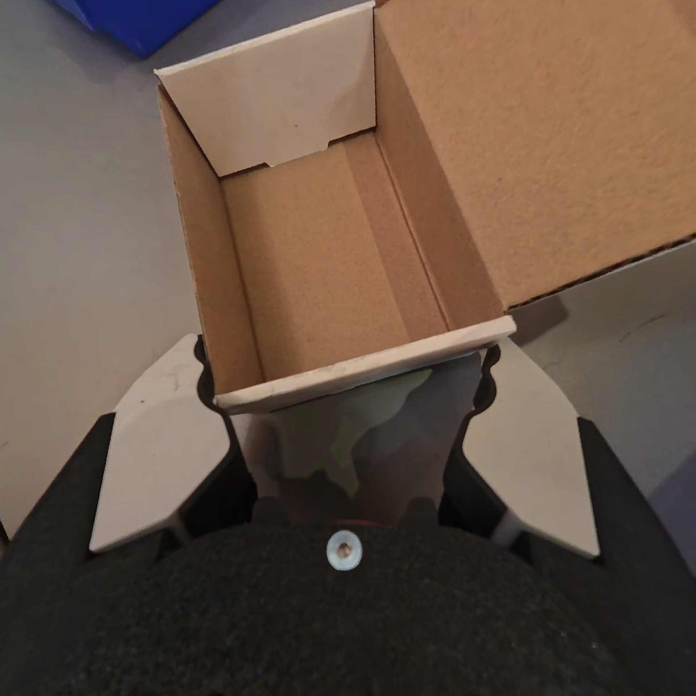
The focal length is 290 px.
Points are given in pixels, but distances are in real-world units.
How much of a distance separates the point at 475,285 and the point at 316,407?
91mm

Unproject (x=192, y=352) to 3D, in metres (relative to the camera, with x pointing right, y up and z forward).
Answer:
(-0.056, -0.001, 0.104)

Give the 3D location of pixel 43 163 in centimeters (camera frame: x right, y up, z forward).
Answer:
(-20.5, 12.4, 19.7)

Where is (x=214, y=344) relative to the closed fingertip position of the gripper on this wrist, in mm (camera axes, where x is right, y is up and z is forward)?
(-49, -9, -34)

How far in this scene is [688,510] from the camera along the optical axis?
123mm

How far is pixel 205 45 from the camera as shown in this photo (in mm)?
213

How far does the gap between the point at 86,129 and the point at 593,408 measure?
1.152ft

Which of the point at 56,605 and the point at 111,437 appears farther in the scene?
the point at 111,437

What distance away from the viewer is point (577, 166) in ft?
0.302

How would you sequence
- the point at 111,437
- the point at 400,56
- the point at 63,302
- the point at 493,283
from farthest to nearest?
the point at 63,302, the point at 400,56, the point at 493,283, the point at 111,437

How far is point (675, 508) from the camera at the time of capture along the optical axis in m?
0.124

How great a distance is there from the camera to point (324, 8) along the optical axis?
8.38 inches

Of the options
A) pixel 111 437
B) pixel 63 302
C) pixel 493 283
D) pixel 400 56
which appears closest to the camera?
pixel 111 437

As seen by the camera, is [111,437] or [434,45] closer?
[111,437]

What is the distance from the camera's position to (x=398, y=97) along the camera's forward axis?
0.130 m

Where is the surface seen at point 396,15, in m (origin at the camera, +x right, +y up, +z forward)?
(0.021, 0.140, 0.123)

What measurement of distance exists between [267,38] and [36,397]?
21.2cm

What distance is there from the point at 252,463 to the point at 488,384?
0.112m

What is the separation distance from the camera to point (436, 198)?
0.398ft

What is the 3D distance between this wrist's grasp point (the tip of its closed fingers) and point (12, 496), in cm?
18.7

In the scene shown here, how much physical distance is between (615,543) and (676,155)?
105mm

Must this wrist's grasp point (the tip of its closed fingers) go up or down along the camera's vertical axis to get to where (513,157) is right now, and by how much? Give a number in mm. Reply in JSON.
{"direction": "up", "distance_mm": 55}

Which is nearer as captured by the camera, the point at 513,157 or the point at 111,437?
the point at 111,437

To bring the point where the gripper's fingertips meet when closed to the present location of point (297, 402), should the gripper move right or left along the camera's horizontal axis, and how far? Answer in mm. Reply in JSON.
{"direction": "left", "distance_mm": 23}

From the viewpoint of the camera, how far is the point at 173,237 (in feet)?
0.576

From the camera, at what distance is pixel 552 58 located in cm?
9.9

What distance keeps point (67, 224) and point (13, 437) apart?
128 millimetres
